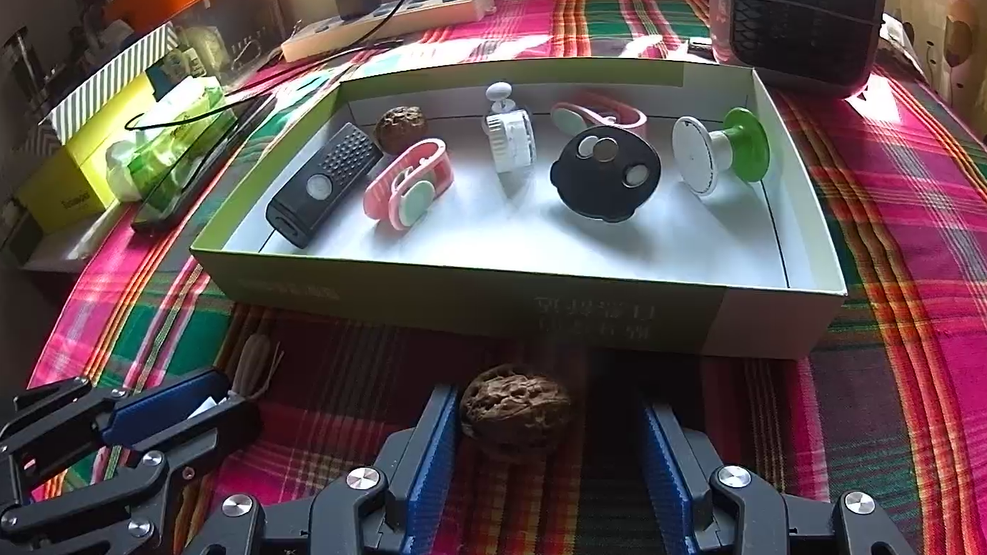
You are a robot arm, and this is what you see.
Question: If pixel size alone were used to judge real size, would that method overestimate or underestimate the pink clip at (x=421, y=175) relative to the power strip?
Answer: overestimate

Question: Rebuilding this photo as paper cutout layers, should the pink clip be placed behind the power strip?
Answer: no

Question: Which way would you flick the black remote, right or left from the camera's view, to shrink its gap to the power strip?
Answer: right

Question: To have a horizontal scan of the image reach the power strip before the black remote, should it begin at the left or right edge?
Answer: right

